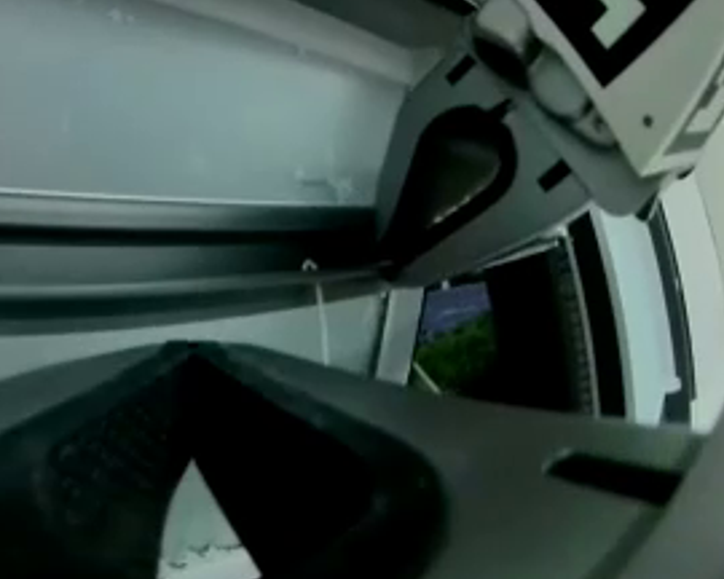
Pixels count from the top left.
Find the distance between the surface at (183, 25) and the camera. Say it as you would aloud.

Twenty-eight centimetres.

how much farther is the surface at (237, 116) compared to the surface at (534, 108)
Say it as you would aloud.

Twenty centimetres.

Guess how far the surface at (449, 97) is from the lens. Say it as you would aloud.

Eighteen centimetres.

